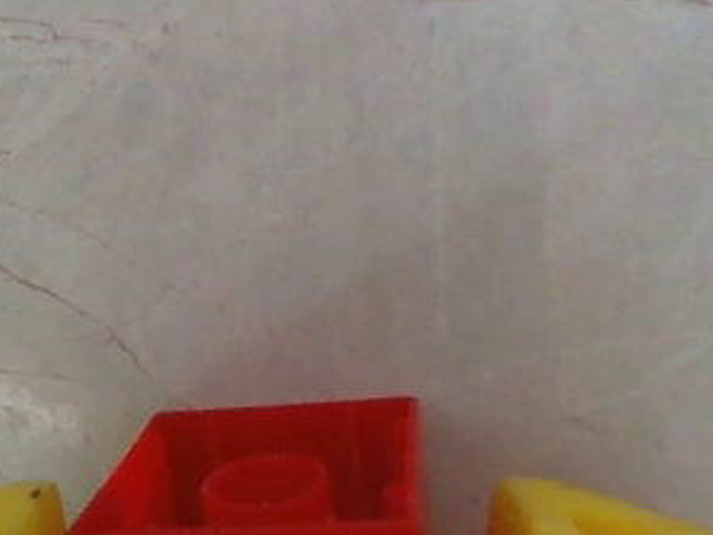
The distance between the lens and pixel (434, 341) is 11 centimeters.
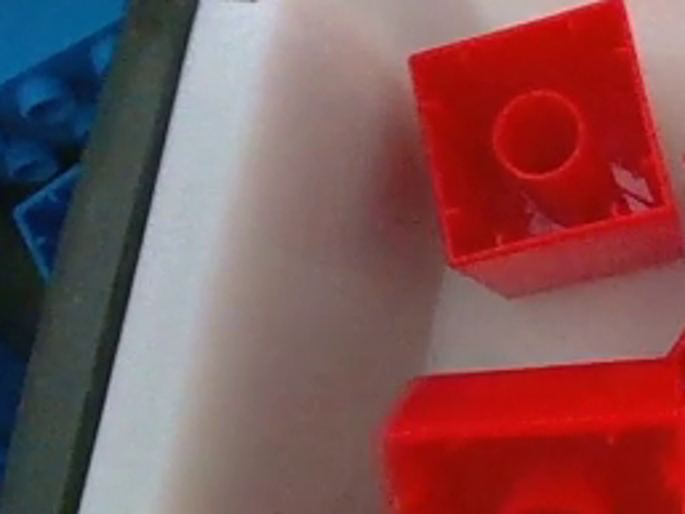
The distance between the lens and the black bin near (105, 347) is 12 centimeters.
